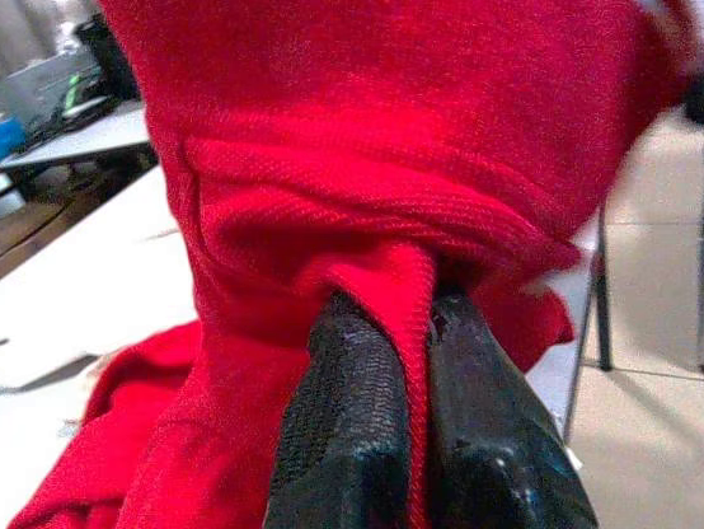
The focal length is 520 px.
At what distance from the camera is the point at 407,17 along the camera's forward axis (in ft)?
0.255

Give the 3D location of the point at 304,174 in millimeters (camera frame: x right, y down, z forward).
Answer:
(-8, -14, 83)

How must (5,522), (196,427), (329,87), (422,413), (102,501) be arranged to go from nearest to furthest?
1. (422,413)
2. (329,87)
3. (196,427)
4. (102,501)
5. (5,522)

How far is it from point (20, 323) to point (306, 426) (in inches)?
21.49

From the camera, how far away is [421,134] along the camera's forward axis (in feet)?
0.262

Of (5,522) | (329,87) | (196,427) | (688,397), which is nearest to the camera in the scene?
(329,87)

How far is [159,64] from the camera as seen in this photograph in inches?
3.77

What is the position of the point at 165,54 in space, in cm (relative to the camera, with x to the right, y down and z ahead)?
(-3.4, -3.9, 9.4)

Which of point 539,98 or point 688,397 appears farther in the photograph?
point 688,397

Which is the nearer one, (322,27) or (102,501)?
(322,27)

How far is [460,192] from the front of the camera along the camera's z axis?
77mm

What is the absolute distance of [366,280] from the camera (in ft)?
0.246

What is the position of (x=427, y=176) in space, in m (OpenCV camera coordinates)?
(0.011, -0.013, 0.078)

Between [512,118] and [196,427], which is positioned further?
[196,427]

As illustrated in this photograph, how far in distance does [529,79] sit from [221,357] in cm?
9.9

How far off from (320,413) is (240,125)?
0.183ft

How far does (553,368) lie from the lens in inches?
11.60

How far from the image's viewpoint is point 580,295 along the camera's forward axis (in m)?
0.336

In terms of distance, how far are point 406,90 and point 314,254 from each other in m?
0.030

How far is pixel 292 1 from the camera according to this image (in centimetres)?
8.1

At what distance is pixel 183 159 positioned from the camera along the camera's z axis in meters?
0.101

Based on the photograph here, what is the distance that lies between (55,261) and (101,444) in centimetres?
41.4

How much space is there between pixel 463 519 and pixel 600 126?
0.220ft
